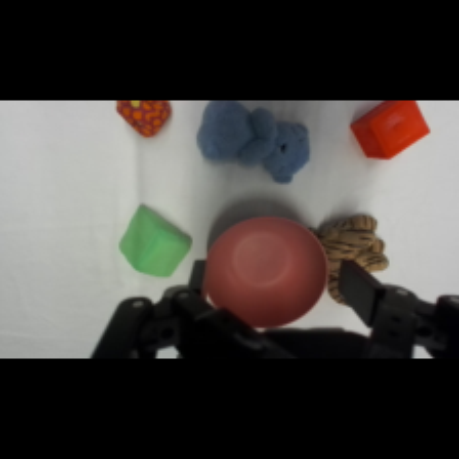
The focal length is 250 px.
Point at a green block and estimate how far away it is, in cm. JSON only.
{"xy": [154, 240], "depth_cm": 35.2}
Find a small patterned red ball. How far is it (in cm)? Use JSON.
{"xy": [144, 115], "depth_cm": 29.9}
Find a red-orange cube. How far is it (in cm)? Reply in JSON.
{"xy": [390, 128], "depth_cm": 30.4}
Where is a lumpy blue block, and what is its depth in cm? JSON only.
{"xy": [253, 138], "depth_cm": 30.5}
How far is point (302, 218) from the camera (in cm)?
38.9
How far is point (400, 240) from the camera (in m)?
0.40
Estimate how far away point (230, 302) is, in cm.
39.2
